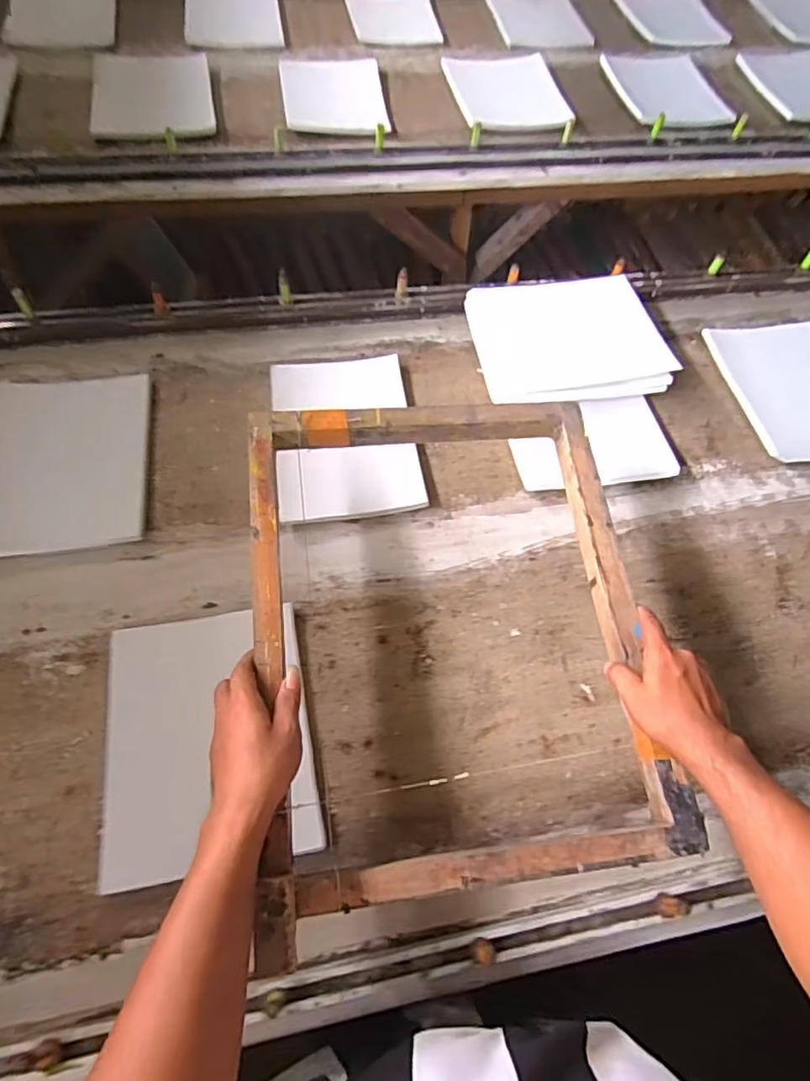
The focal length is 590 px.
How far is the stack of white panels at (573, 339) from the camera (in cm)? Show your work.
Edges: (474, 349), (660, 333)
Actual size ~ 29.7 cm
Apparent size = sqrt((660 - 474)**2 + (349 - 333)**2) = 187 px
Depth = focal length * actual size / apparent size = 590 * 29.7 / 187 = 93.7 cm
